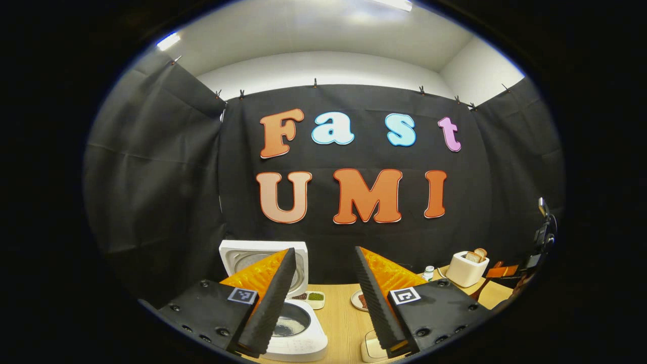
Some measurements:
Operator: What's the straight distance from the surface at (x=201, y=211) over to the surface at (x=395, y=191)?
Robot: 106.0 cm.
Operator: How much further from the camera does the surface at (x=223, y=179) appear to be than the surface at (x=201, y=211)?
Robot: 19.5 cm.
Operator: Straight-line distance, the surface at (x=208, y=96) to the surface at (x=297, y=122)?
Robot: 66.4 cm.
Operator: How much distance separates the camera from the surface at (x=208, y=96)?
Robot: 68.2 cm.
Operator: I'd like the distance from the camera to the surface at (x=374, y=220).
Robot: 78.9 cm.
